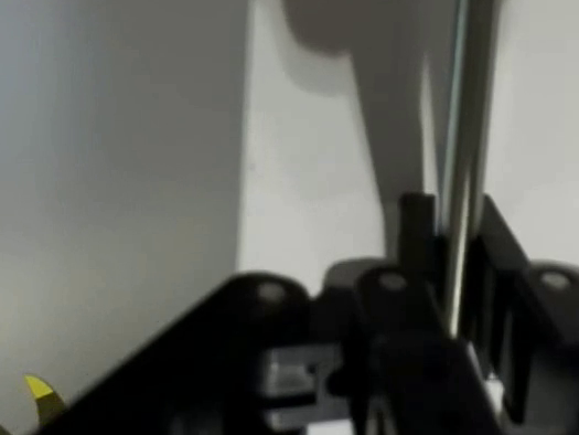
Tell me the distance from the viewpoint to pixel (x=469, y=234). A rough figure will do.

6 inches

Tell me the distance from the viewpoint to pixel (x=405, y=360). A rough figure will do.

4 inches

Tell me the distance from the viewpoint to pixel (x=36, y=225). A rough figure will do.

25 inches

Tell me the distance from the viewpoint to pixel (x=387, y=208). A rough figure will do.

7 inches

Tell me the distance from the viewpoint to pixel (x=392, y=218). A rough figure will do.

7 inches

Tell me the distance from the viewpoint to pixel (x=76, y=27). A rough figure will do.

23 inches

